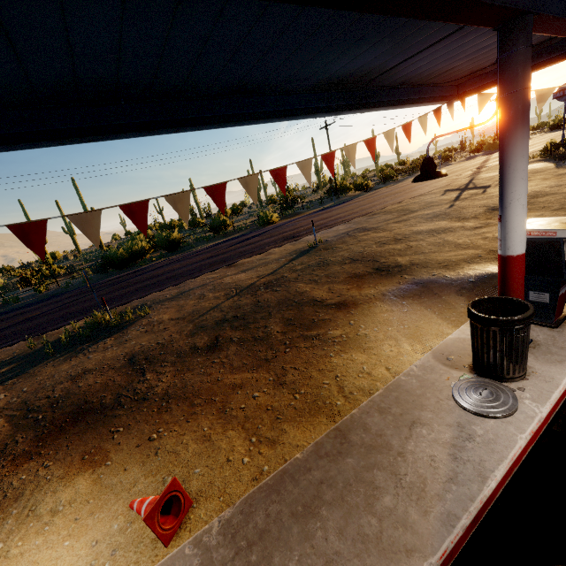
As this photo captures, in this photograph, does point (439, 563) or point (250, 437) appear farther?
point (250, 437)

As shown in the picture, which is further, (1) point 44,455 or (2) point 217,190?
(1) point 44,455

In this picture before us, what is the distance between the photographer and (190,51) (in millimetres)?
2449

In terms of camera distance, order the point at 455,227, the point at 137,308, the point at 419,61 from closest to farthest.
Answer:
the point at 419,61, the point at 137,308, the point at 455,227

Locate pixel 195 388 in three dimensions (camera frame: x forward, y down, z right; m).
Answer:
(5.04, 1.88, -1.55)

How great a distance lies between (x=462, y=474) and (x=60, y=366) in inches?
332

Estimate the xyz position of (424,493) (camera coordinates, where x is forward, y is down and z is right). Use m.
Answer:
(2.54, 1.89, 1.27)

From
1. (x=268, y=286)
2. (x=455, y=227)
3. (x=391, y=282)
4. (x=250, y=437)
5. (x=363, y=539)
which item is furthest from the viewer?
(x=455, y=227)

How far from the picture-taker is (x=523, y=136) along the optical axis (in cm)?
317

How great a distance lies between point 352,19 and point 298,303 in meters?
5.62

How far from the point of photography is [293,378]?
15.6ft

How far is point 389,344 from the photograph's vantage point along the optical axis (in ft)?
16.8

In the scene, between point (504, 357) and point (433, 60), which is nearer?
point (504, 357)

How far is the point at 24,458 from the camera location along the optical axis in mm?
4285

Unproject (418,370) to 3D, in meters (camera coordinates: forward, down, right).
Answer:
(4.02, 1.25, 1.93)

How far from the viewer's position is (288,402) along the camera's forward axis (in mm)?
4242

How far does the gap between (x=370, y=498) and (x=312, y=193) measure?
52.8m

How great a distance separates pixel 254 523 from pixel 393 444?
1598 mm

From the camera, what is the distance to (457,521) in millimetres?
2299

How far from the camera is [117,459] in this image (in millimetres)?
3914

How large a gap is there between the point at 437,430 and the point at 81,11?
4.60 m

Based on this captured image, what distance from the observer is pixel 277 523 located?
2594 millimetres

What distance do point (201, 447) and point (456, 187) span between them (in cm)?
2164
